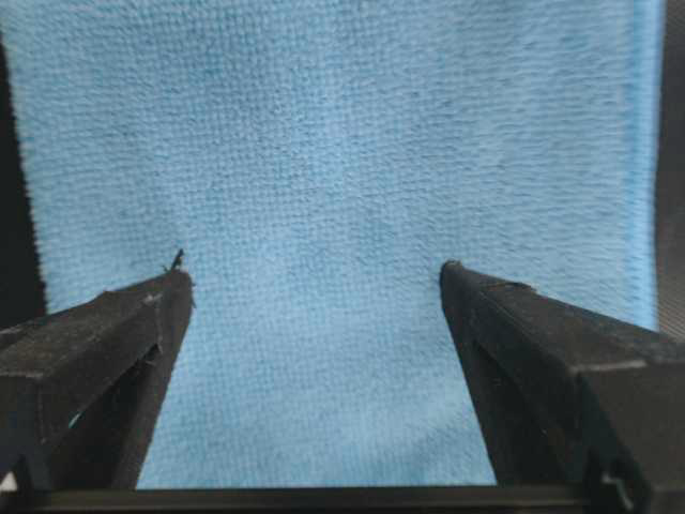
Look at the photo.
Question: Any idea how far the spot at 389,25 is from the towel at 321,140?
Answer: 32 mm.

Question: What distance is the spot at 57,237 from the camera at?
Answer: 176 mm.

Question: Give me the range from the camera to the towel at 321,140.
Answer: 169 mm.

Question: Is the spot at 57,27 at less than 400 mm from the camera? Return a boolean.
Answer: True

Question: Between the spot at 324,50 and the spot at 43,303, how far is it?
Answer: 99 mm.

